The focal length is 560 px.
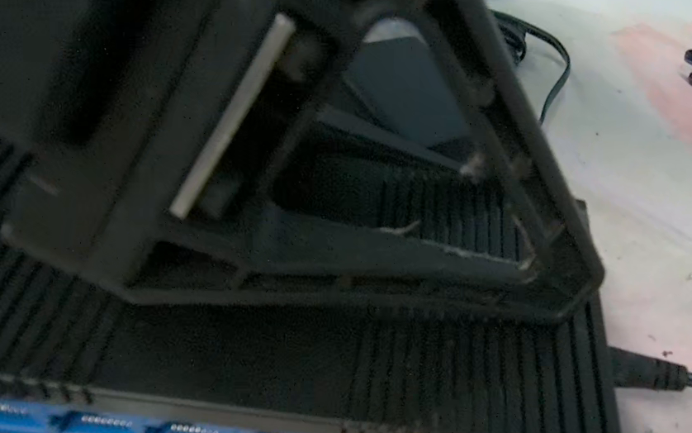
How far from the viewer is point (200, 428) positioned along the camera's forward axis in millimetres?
106

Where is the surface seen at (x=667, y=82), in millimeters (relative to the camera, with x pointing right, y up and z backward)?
(147, 59, -242)

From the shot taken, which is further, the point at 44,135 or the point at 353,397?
the point at 353,397

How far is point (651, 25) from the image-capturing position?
0.282 metres

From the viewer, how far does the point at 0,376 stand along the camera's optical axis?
0.102 meters

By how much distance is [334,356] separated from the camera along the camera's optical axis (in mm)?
106

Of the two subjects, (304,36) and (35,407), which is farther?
(35,407)

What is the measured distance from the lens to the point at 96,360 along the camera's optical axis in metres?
0.105

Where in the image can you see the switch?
(281, 348)

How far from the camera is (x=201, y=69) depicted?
7.6 cm

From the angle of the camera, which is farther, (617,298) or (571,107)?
(571,107)

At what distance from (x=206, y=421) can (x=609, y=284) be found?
0.377 feet

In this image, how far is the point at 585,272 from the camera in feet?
0.345

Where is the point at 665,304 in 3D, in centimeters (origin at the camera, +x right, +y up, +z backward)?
(9.4, -2.3, -14.8)

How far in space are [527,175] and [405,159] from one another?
0.053 m

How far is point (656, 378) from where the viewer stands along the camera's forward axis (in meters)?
0.122

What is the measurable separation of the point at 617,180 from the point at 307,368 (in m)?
0.139

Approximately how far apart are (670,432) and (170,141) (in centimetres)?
12.2
